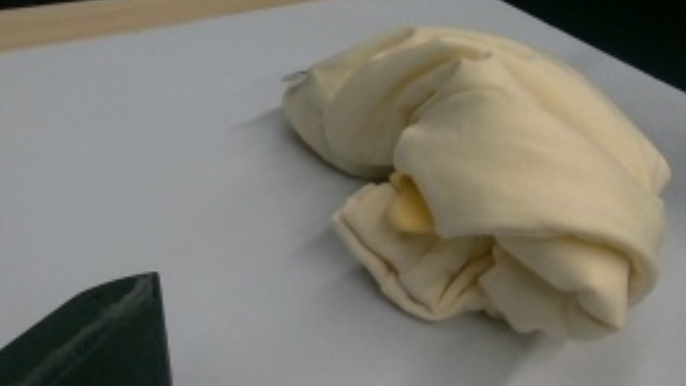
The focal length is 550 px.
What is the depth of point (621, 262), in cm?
19.1
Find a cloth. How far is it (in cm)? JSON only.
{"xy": [506, 224], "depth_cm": 18.3}
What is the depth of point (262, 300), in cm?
23.3
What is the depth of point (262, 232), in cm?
26.1
